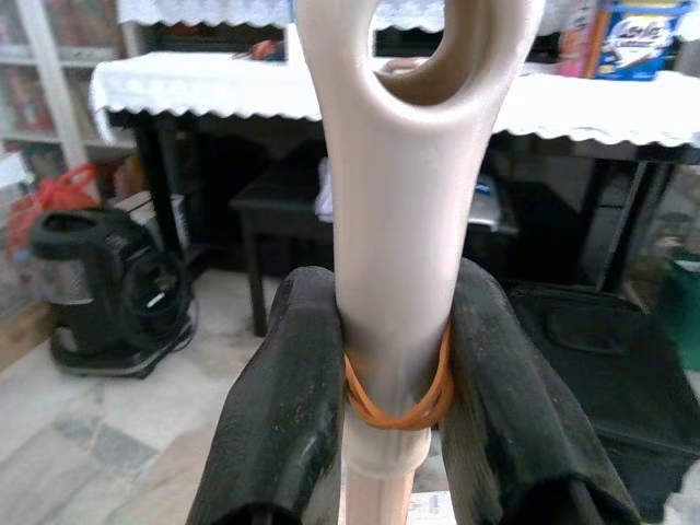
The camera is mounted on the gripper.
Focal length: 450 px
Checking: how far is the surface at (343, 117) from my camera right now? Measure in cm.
Relative to the camera, the surface at (343, 117) sits at a depth of 6.1 centimetres.
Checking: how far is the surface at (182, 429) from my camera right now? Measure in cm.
Relative to the camera, the surface at (182, 429) sits at a depth of 101.8 centimetres.
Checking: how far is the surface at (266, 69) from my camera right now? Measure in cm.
Relative to the camera, the surface at (266, 69) sits at a depth of 102.9 centimetres.
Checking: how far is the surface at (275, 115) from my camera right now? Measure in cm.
Relative to the camera, the surface at (275, 115) sits at a depth of 102.8 centimetres.
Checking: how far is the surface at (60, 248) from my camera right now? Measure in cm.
Relative to the camera, the surface at (60, 248) sits at a depth of 100.2 centimetres.
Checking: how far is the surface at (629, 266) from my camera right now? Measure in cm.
Relative to the camera, the surface at (629, 266) sits at a depth of 115.7 centimetres.
